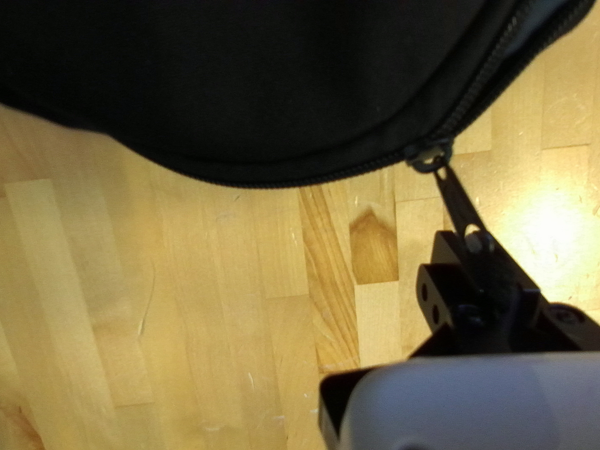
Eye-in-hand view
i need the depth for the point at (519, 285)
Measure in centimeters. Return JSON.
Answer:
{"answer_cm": 12.0}
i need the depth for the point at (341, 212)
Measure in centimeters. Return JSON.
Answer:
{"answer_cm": 26.5}
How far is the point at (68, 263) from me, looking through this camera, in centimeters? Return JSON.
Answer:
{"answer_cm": 26.9}
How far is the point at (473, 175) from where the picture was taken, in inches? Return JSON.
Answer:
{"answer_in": 10.3}
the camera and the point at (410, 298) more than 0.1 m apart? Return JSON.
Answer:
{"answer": true}
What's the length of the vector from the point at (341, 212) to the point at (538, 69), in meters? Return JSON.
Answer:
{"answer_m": 0.134}
